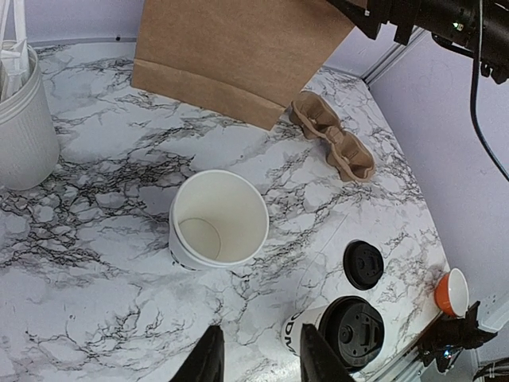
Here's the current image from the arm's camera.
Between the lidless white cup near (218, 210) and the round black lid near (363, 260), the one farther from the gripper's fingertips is the round black lid.
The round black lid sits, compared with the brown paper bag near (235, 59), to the right in the photo.
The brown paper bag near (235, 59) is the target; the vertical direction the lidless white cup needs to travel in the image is up.
